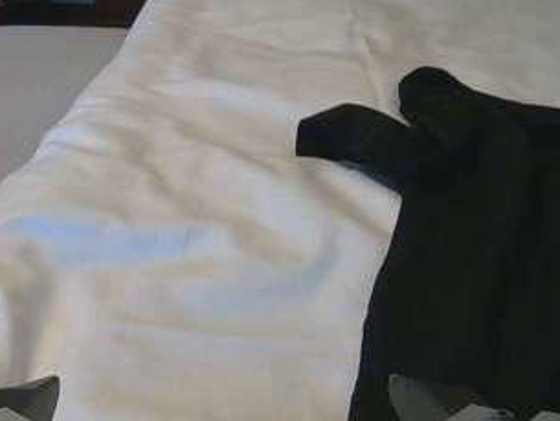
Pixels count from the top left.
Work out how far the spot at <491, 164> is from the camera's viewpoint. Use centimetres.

about 55 cm

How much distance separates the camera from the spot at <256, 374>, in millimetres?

about 361 mm

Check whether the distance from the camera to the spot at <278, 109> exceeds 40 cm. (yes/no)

yes

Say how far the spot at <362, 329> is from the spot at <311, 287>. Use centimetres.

about 5 cm

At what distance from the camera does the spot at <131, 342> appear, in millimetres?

about 375 mm

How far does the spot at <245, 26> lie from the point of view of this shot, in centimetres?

about 97 cm

